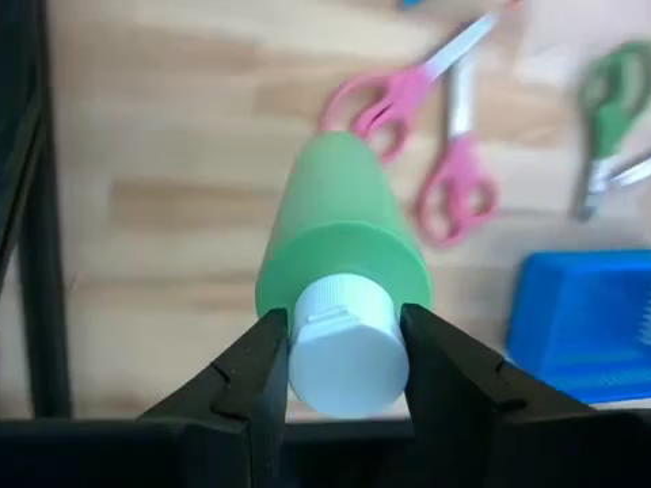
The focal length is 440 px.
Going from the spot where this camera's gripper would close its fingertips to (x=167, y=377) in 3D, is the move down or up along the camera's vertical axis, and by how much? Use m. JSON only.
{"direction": "down", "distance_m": 0.082}

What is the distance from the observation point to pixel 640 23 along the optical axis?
30.8cm

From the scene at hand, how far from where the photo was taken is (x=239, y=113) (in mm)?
269

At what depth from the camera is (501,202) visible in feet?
1.103

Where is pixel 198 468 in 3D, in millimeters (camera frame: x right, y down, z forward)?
(-12, 21, 40)

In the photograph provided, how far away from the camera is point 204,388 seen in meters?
0.065

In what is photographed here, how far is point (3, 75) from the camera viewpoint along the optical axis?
20.8 centimetres

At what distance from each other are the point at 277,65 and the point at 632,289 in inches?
13.90

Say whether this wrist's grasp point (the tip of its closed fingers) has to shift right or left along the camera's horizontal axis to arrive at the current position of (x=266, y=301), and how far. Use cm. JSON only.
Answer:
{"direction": "left", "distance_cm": 2.0}

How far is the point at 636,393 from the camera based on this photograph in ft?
1.217

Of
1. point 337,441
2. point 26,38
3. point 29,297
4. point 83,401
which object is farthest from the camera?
point 337,441

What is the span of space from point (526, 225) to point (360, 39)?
191mm

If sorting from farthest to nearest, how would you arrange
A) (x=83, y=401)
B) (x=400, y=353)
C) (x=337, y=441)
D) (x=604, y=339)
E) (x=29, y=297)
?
(x=604, y=339), (x=337, y=441), (x=83, y=401), (x=29, y=297), (x=400, y=353)

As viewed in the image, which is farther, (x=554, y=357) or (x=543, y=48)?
(x=554, y=357)

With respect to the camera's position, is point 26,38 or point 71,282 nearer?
point 26,38

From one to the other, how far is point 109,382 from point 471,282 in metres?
0.290

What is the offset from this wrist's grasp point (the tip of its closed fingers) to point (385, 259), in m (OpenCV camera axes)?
(0.012, -0.016, 0.008)

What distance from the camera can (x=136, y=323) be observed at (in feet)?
1.002

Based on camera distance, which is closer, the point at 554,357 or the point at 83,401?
the point at 83,401

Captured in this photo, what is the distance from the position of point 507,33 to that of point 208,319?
0.280 m

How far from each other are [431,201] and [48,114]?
0.826ft

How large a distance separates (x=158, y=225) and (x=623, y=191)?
354 mm

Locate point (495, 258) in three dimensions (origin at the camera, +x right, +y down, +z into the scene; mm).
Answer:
(133, 11, 353)

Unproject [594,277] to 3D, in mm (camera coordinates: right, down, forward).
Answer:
(227, 28, 383)

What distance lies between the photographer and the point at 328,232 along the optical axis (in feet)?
0.384

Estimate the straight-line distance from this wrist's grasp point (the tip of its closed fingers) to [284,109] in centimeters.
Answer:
19.7

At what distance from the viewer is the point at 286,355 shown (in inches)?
3.66
